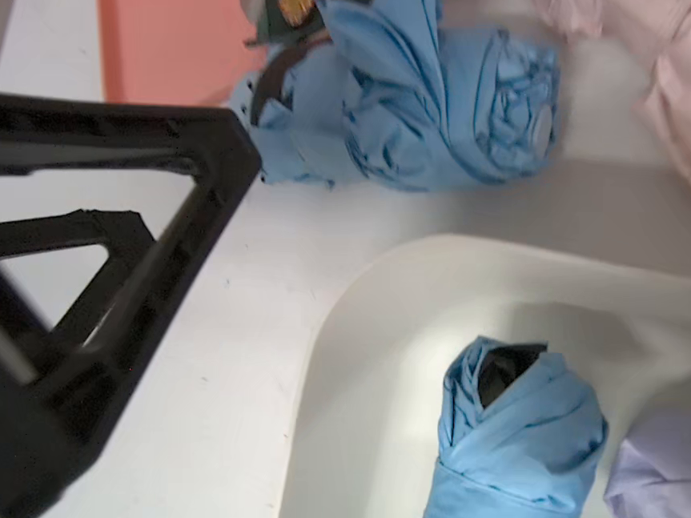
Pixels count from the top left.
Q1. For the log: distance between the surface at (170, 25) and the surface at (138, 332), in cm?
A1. around 32.0 cm

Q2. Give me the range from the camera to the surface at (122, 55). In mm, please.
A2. around 402 mm

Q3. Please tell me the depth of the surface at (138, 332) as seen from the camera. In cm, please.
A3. around 11.0 cm

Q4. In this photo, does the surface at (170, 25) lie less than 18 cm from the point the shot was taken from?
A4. no

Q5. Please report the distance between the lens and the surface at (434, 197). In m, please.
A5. around 0.264 m

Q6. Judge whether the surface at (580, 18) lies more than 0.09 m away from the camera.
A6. yes

